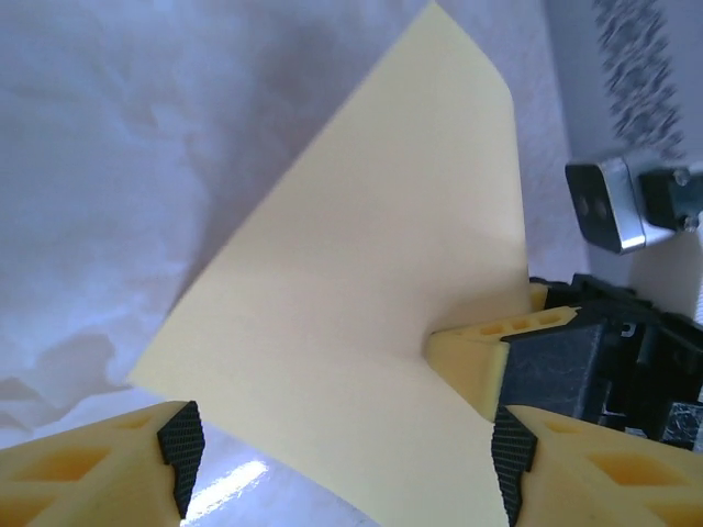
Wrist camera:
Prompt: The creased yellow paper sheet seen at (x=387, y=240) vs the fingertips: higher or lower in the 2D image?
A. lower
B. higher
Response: B.

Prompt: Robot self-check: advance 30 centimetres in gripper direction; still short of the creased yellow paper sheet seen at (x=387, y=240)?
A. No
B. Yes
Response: A.

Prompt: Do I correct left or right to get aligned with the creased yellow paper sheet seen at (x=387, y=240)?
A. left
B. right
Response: B.

